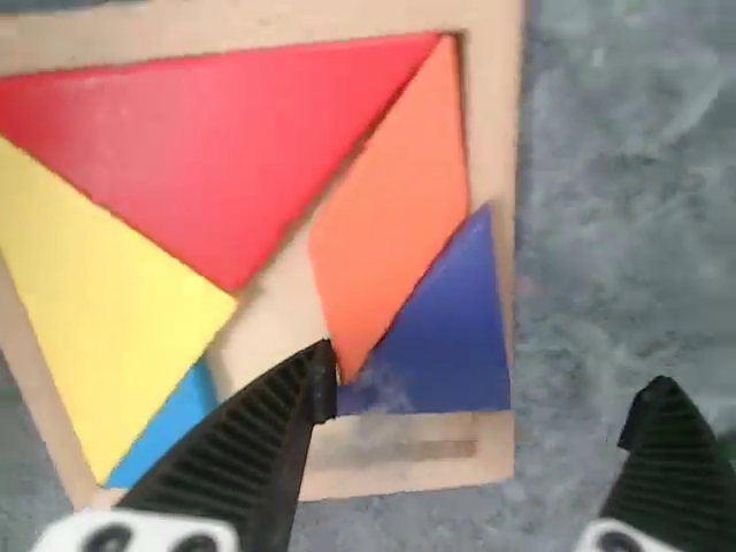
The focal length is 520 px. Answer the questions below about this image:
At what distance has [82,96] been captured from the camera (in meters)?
0.113

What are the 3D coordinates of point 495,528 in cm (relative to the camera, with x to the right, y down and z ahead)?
(4.1, 8.1, 16.4)

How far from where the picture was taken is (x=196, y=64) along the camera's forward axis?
110mm

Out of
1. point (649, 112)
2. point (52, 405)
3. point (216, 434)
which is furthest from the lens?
point (52, 405)

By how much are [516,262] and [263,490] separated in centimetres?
8.1

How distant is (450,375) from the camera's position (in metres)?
0.135

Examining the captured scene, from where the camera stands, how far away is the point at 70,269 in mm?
130

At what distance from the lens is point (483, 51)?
0.109 metres

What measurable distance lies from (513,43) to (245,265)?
78mm

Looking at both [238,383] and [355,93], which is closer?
[355,93]

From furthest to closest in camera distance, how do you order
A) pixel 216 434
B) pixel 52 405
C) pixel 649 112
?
pixel 52 405 > pixel 649 112 > pixel 216 434

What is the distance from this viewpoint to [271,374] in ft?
0.363

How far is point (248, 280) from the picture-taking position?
5.16 inches

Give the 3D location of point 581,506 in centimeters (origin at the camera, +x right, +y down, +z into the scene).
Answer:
(6.7, 7.2, 16.1)

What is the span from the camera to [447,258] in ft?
0.404

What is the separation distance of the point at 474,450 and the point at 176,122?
11.6 cm

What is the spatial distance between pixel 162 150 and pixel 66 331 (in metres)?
0.057

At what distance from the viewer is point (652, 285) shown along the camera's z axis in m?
0.134

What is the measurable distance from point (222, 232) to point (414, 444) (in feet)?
0.267

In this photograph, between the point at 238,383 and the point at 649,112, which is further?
the point at 238,383

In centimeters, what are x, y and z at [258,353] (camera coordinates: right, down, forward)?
(-2.9, 2.3, 14.3)

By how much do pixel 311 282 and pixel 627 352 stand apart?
0.284 ft
